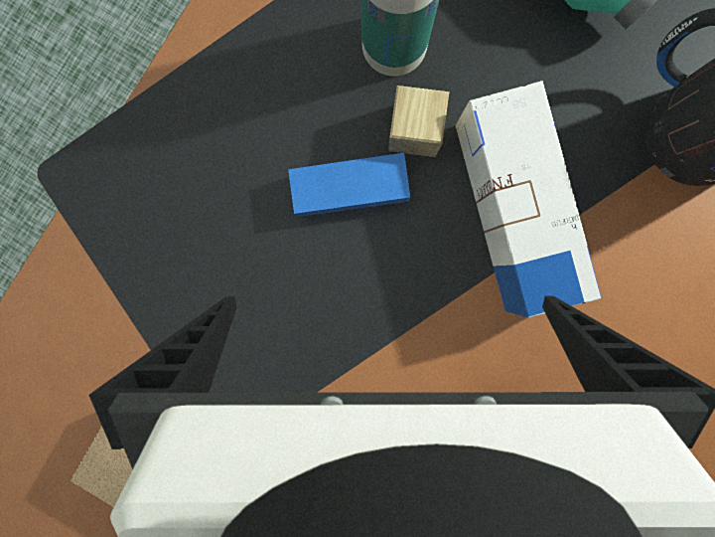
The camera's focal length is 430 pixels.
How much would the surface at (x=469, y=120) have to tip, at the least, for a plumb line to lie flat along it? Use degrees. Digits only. 0
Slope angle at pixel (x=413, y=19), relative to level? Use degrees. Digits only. 90
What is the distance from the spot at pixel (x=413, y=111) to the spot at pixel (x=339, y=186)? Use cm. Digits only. 8
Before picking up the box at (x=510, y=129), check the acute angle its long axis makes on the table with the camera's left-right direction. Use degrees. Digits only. 75
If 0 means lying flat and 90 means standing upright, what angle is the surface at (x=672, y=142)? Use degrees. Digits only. 87
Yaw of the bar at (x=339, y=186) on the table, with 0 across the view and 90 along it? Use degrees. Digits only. 8
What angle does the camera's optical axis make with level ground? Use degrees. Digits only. 88
